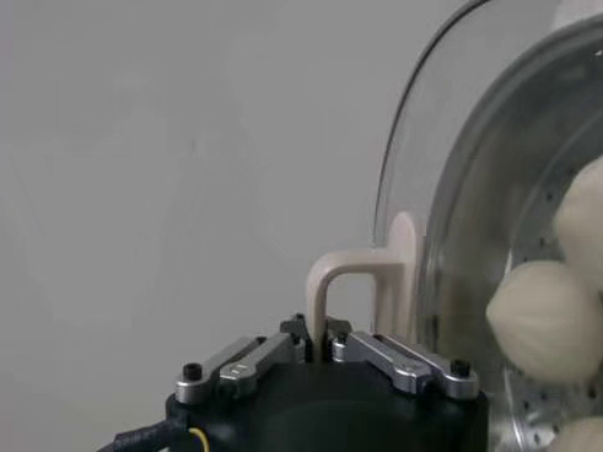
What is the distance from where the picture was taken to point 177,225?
0.511 m

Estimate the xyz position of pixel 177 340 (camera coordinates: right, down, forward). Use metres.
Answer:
(-0.162, 0.149, 0.520)

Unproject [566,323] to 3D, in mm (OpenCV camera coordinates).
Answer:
(155, 57, 236)

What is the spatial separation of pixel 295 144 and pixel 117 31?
26.2cm

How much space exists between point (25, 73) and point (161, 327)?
0.367m

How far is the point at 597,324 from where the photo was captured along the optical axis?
0.230 meters

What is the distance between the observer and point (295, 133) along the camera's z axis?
1.643 ft

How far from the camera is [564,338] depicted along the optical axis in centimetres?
23.7

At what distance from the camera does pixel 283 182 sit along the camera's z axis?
0.507 meters

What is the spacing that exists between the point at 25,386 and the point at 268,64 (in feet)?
1.741

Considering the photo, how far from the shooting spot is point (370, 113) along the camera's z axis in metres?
0.498

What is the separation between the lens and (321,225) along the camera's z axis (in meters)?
0.511

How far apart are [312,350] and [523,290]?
14.7cm

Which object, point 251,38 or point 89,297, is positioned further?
point 89,297

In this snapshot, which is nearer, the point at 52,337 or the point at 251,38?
the point at 251,38

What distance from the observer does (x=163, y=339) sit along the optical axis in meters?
0.520

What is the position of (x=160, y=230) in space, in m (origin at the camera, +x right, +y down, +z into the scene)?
(-0.181, 0.006, 0.512)

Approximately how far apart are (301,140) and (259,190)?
0.081 m

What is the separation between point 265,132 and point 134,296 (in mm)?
271

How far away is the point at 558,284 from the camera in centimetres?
24.7
